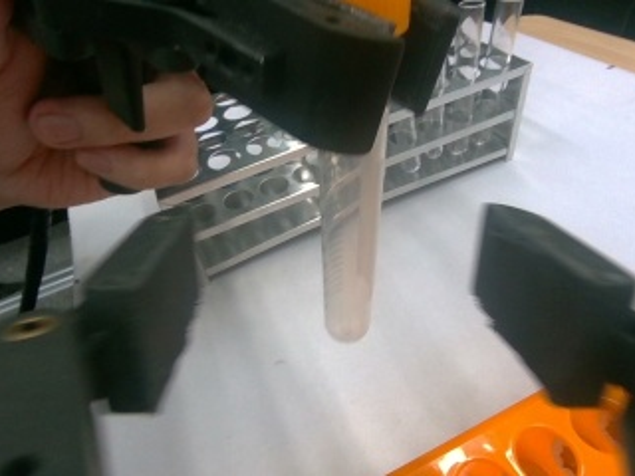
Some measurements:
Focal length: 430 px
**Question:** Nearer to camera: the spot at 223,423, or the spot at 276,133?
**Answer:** the spot at 223,423

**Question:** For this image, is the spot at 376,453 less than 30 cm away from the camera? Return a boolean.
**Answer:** true

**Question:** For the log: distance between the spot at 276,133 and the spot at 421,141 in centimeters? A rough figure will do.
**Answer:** approx. 10 cm

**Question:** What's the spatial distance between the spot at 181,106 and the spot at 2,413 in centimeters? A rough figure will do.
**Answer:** approx. 12 cm

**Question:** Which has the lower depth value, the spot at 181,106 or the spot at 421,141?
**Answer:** the spot at 181,106

